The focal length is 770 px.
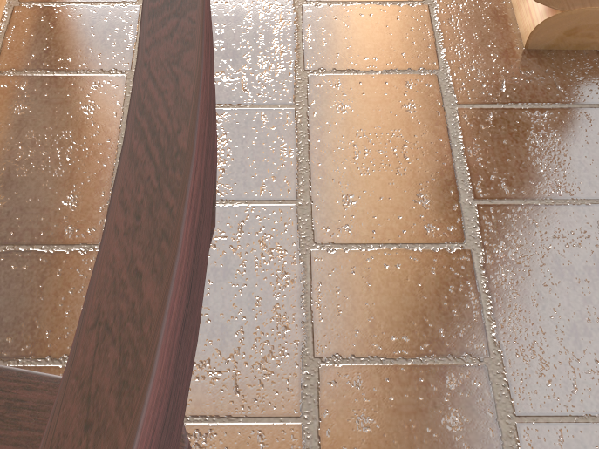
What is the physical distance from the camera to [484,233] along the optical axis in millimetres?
1766

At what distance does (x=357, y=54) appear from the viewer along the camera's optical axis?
208 cm

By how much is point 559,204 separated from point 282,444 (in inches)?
33.6

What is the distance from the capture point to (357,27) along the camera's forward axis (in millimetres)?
2138

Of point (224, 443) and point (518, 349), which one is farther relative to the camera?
point (518, 349)

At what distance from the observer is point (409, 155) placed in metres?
1.89

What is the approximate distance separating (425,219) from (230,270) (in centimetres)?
46

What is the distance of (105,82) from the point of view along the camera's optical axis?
78.8 inches

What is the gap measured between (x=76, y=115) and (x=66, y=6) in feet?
1.39

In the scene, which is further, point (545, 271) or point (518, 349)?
point (545, 271)

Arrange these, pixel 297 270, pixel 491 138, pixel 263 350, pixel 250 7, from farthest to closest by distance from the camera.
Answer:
pixel 250 7 → pixel 491 138 → pixel 297 270 → pixel 263 350

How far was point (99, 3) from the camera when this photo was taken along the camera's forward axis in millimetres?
2170

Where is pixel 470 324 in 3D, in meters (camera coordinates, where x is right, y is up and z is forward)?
(0.36, -0.21, 1.64)

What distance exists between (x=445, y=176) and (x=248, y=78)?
0.58 m

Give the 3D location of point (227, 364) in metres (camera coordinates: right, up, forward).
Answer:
(-0.15, -0.28, 1.57)

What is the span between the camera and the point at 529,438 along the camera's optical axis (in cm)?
151

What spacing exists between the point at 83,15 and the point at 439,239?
118 centimetres

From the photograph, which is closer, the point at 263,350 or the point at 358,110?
the point at 263,350

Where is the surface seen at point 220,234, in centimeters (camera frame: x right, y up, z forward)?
(-18, -2, 175)

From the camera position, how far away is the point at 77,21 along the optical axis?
6.98ft

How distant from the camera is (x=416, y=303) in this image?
1661 millimetres

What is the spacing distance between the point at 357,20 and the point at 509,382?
43.0 inches

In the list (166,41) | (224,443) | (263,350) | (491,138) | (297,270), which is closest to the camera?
(166,41)
